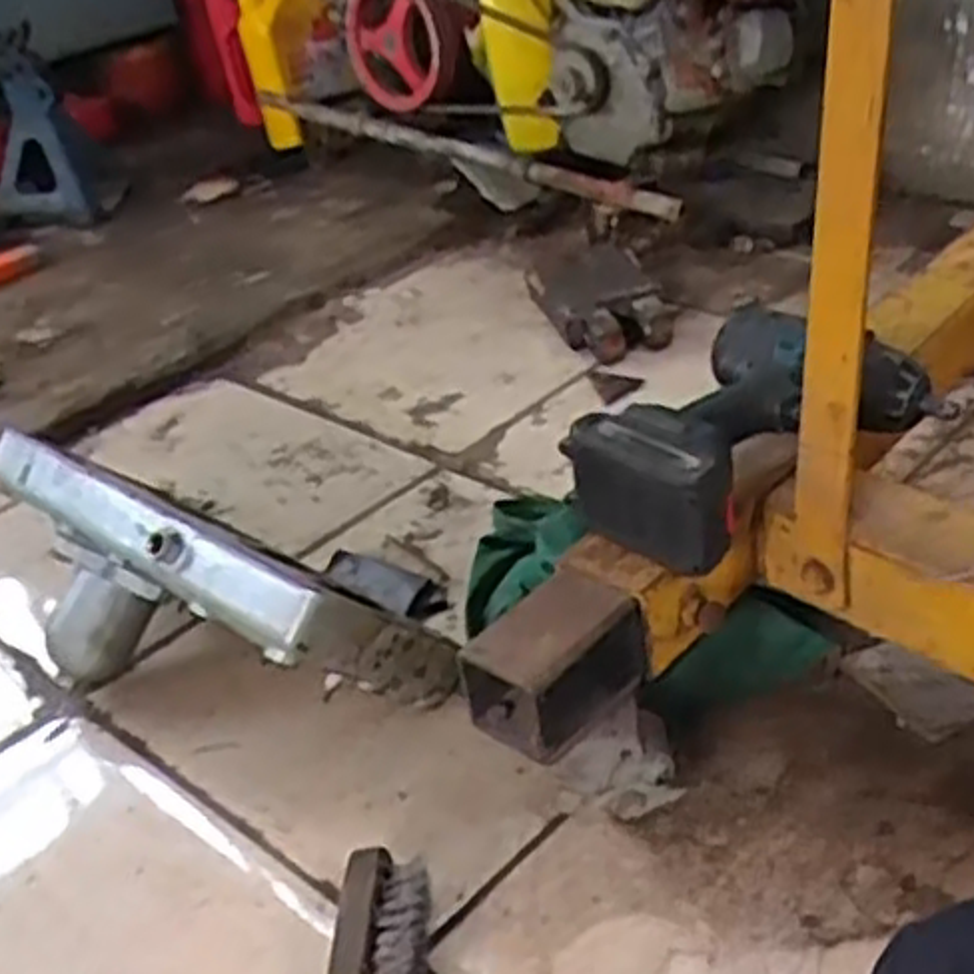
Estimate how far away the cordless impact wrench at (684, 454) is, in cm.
81.7
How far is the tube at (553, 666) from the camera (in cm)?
75.7
